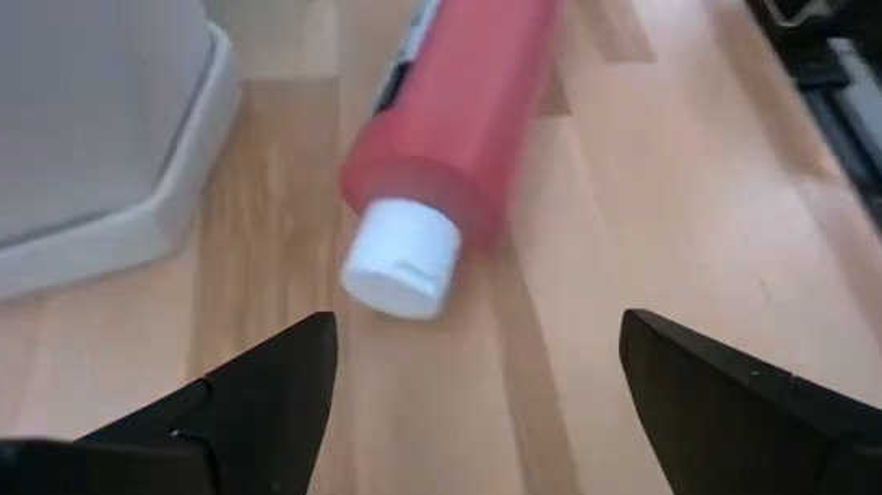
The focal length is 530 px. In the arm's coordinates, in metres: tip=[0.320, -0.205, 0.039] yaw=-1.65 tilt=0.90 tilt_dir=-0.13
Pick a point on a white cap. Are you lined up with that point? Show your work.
White cap: pixel (398, 266)
Where the gripper would land if lowered straight down: (467, 398)
Gap right in the image ≈ -0.020 m
Gap up in the image ≈ 0.023 m
Image right, in the arm's axes = (cos(yaw), sin(yaw)) = (cos(-1.65), sin(-1.65)) = (-0.079, -0.997)
Image up, in the arm's axes = (-sin(yaw), cos(yaw)) = (0.997, -0.079)
Move = gap right × image right + gap up × image up = -0.020 × (-0.079, -0.997) + 0.023 × (0.997, -0.079) = (0.025, 0.018) m
Target = tip + move = (0.320, -0.205) + (0.025, 0.018) = (0.345, -0.187) m
Length of the move = √(0.025² + 0.018²) = 0.031 m
Lined up (within 0.02 m)? 0.031 ≥ 0.02, so no
